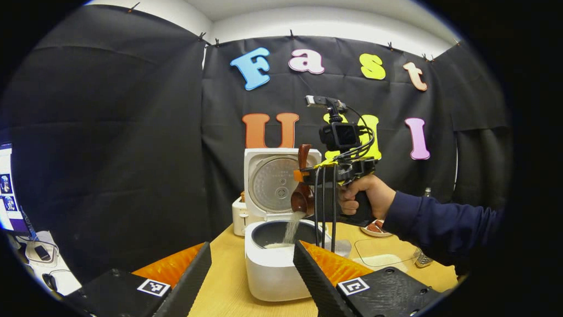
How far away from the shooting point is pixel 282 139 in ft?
3.11

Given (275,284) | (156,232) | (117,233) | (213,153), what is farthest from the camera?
(213,153)

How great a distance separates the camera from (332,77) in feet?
3.06

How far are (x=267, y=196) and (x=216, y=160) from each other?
56.6 centimetres

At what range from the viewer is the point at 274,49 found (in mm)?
949

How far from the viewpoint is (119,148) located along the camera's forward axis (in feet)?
1.62

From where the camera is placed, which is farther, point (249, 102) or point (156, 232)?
point (249, 102)

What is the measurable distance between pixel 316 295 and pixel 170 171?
862mm

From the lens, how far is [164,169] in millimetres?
696

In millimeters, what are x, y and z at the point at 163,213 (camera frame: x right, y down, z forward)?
(-565, 301, 668)

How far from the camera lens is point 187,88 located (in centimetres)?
80.8

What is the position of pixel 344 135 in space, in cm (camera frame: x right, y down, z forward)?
(10.6, -4.5, 27.9)

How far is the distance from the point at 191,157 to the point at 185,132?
0.512 ft

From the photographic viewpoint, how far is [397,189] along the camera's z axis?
855mm

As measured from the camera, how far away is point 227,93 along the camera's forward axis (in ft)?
3.12

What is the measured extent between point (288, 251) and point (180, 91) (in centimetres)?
95.7

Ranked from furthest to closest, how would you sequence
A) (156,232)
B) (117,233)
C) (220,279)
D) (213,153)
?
(213,153) → (156,232) → (117,233) → (220,279)

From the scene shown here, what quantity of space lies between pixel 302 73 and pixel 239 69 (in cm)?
39.0

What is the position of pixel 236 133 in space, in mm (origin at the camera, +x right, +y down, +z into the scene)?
(-247, -161, 947)

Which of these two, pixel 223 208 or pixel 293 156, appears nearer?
pixel 293 156

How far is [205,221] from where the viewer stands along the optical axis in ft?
2.96

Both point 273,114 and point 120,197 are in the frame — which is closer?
point 120,197

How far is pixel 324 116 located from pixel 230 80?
619 mm
